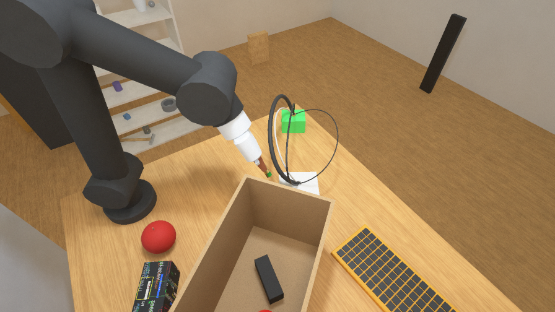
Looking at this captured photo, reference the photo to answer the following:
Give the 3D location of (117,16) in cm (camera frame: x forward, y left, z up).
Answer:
(170.9, 97.3, 84.9)

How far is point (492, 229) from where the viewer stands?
178.1 cm

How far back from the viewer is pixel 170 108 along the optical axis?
7.074 ft

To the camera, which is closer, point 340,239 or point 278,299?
point 278,299

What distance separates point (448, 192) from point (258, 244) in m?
1.754

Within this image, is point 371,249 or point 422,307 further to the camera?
point 371,249

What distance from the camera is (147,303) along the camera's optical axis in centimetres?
57.5

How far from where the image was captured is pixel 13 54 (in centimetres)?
41.0

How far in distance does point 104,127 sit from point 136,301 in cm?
36.2

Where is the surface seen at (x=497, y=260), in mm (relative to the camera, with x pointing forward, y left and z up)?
(1647, -1286, -615)

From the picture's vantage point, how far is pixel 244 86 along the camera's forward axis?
2819 millimetres

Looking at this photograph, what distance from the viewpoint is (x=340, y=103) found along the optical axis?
103.78 inches

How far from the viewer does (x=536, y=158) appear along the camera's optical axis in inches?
85.61

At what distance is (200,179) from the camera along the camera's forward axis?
87.7cm

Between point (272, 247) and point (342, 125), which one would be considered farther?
point (342, 125)

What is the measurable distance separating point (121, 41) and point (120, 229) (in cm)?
52.8

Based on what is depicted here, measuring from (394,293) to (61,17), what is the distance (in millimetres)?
802
